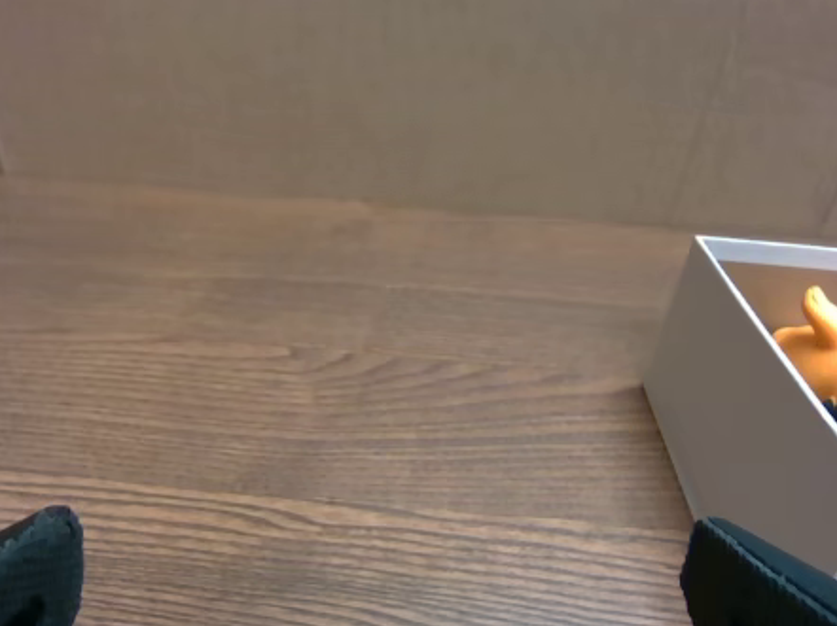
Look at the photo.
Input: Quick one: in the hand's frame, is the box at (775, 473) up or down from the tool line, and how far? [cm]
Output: 8.2 down
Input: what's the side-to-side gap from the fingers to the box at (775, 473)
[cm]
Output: 14.8 to the right
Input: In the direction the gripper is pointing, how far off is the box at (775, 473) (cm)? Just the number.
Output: 11.3
